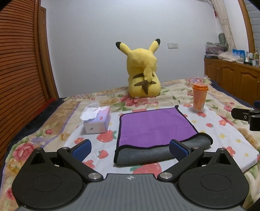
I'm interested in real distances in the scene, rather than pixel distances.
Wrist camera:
Q1. Can you estimate how far the spot at pixel (164, 135) is from the spot at pixel (130, 156)?
A1. 0.159 meters or so.

Q2. Where along the depth axis is the spot at pixel (218, 126), counting from the camera?
A2. Estimated at 0.397 meters.

Q3. please estimate depth for the spot at pixel (130, 156)
A3. Maybe 0.308 meters.

Q4. Tell me which of the bedsheet at (211, 130) and the spot at pixel (219, 63) sits nearer to the lens.
A4. Closer: the bedsheet at (211, 130)

Q5. Say whether the spot at pixel (230, 125) is located less than 0.2 meters from the camera that shot this.
A5. Nope.

